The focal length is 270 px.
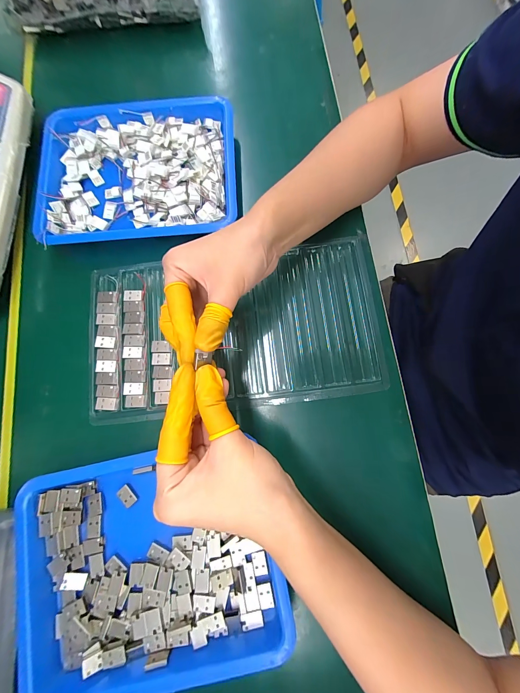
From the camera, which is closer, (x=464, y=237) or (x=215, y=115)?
(x=215, y=115)

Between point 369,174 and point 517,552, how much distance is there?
1161mm

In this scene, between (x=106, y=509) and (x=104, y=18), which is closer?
(x=106, y=509)

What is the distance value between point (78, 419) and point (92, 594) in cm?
14.8

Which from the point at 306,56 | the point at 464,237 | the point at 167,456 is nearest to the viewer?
the point at 167,456

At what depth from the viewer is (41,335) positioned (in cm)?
30.6

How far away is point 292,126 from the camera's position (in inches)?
12.91

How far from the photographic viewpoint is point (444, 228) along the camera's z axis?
0.957m

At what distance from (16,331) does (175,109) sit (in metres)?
0.302

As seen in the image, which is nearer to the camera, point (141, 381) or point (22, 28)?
point (141, 381)

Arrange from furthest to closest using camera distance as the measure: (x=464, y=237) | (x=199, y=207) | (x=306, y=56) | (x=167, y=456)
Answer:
(x=464, y=237) > (x=306, y=56) > (x=199, y=207) > (x=167, y=456)

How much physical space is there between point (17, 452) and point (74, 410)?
2.37 inches

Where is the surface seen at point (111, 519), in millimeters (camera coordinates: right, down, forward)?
(-134, 156, 262)

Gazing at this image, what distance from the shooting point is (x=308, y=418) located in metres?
0.268

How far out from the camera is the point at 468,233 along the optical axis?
93.3 centimetres

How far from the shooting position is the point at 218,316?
0.195m

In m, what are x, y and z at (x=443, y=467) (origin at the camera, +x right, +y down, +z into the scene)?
(0.266, 0.174, 0.384)

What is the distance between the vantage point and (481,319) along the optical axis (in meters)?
0.246

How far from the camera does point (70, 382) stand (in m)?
0.293

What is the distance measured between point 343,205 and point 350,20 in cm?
183.6

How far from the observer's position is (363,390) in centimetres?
26.4

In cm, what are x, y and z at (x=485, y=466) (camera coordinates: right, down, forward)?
(29.6, 15.6, 34.4)

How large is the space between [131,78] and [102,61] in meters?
0.037
